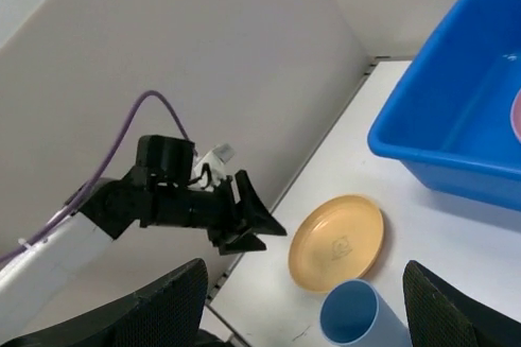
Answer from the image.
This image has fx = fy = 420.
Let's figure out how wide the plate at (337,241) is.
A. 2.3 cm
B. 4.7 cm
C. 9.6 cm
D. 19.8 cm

D. 19.8 cm

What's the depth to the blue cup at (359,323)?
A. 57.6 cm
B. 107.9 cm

A. 57.6 cm

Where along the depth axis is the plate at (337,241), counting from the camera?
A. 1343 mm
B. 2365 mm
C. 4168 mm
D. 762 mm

D. 762 mm

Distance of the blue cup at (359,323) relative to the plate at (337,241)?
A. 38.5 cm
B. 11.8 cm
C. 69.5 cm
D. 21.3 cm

D. 21.3 cm

